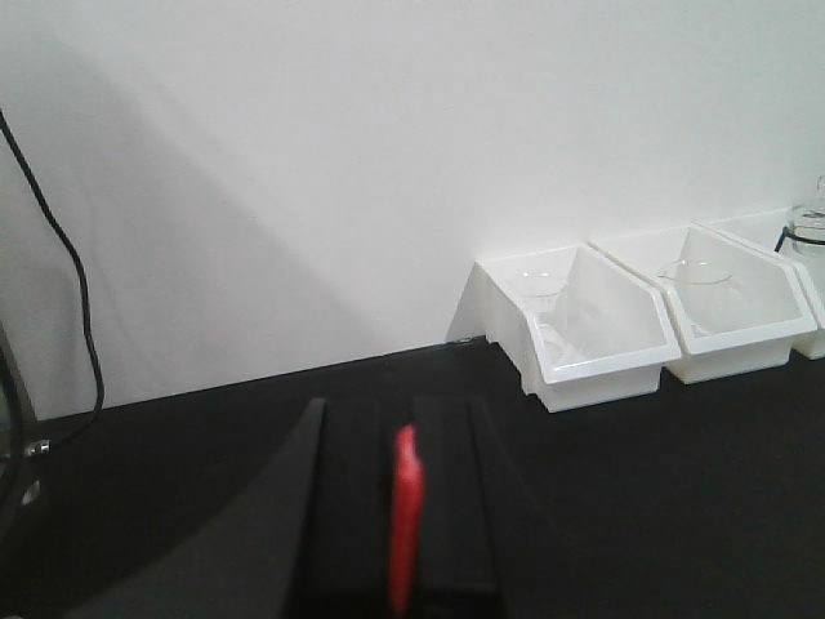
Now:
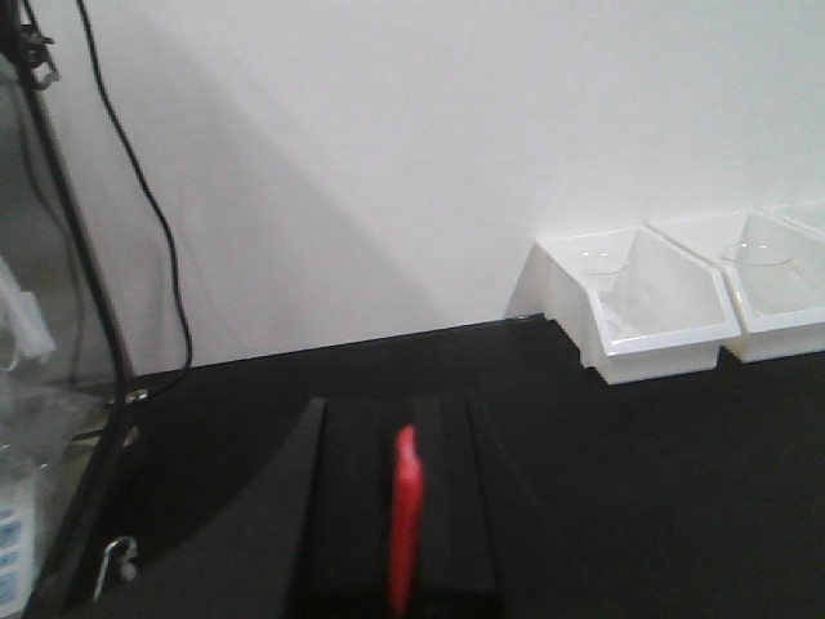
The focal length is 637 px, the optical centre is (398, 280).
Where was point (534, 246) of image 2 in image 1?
[474, 267]
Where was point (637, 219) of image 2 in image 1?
[576, 237]
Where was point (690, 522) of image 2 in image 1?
[635, 567]
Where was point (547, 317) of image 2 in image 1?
[489, 340]
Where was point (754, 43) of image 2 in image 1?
[687, 57]
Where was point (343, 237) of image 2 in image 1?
[271, 263]
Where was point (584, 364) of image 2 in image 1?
[525, 390]
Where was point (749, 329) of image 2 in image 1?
[690, 351]
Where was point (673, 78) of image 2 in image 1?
[607, 93]
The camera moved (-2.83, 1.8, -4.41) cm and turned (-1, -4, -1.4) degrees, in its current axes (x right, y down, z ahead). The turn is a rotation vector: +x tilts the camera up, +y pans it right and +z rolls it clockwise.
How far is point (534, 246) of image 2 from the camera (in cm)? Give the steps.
In image 1: (474, 267)
Lens distortion: small
Corrected for the turn = (474, 267) rotated by (1, 4, 1.4) degrees = (520, 258)
Shift in x = 520 − 534 = -14 px
Pixels from centre = 520 − 398 = 122 px
Depth = (focal length × move right − pixels from centre × move ahead) / shift = (637 × (-2.83) − 122 × (-4.41)) / (-14) = (-1802.71 − (-538.02)) / (-14) = -1264.69 / (-14) = 90.3 cm
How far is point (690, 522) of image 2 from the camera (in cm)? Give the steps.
In image 1: (635, 567)
Lens distortion: small
Corrected for the turn = (635, 567) rotated by (1, 4, 1.4) degrees = (678, 568)
Shift in y = 568 − 522 = 46 px
Pixels from centre = 568 − 280 = 288 px
Depth = (focal length × move down − pixels from centre × move ahead) / shift = (637 × 1.8 − 288 × (-4.41)) / 46 = (1146.6 − (-1270.08)) / 46 = 2416.68 / 46 = 52.5 cm
